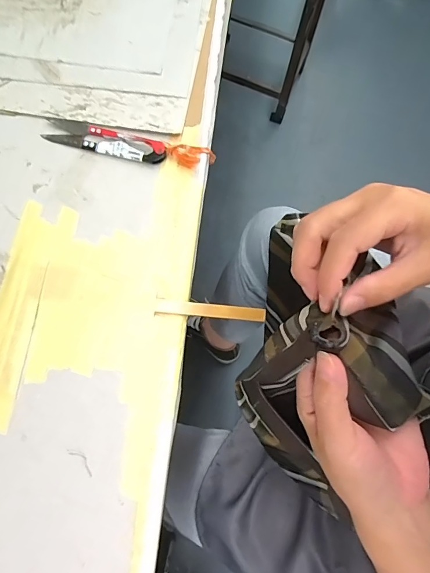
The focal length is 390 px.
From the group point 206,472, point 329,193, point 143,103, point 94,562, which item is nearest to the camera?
point 94,562

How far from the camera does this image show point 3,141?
326 millimetres

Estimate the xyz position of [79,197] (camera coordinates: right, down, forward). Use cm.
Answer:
(-10.8, -7.1, 31.2)

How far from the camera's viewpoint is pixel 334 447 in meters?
0.230

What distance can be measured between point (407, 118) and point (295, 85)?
41.5 cm

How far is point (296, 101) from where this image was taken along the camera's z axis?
1.335m

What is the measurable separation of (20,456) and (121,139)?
9.70 inches

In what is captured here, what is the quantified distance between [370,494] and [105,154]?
31.1 cm

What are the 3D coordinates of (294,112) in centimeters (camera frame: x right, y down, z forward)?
(27.0, -59.2, 132.7)

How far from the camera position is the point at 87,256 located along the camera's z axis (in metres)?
0.293

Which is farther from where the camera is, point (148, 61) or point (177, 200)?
point (148, 61)

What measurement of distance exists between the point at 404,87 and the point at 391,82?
0.164ft

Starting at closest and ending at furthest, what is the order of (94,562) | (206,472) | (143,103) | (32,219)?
1. (94,562)
2. (32,219)
3. (143,103)
4. (206,472)

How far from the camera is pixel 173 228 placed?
0.310m

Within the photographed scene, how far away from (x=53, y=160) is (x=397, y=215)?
0.870 ft

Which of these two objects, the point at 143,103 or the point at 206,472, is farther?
the point at 206,472

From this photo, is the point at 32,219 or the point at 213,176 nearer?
the point at 32,219

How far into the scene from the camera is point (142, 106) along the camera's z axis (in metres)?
0.344

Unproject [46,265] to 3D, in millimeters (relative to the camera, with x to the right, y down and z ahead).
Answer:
(-124, -16, 288)

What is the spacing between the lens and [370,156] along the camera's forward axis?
134.2 centimetres

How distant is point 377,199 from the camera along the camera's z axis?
23.2cm

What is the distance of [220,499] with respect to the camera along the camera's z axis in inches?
17.07

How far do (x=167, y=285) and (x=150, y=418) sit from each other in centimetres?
9.5
